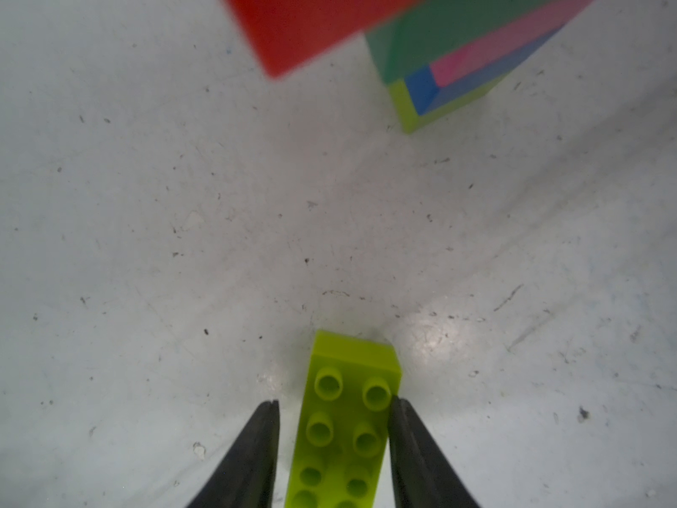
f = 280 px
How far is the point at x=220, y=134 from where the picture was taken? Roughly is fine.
Estimated at 11 centimetres.
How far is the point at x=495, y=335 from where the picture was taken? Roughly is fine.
Estimated at 11 centimetres.
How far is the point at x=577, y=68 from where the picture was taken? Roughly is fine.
Estimated at 10 centimetres.
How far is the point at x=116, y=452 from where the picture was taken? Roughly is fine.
Estimated at 13 centimetres.
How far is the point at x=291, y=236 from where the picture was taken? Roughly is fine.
Estimated at 11 centimetres.
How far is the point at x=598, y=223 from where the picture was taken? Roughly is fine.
Estimated at 10 centimetres.
